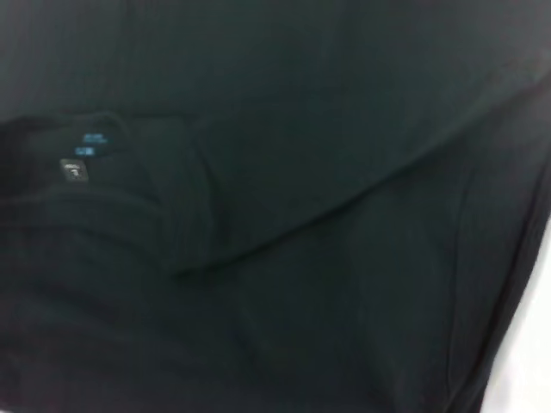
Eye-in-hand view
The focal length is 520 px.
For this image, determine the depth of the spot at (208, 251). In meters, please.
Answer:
Approximately 0.275 m.
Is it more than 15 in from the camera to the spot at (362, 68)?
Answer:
No
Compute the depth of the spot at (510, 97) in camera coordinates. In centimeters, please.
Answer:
I'd say 23.9 cm.
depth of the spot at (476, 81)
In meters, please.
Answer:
About 0.248 m.
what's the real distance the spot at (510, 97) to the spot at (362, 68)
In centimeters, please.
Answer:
Looks like 7.6 cm.
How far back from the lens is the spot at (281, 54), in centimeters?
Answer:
Roughly 30.2 cm from the viewpoint.
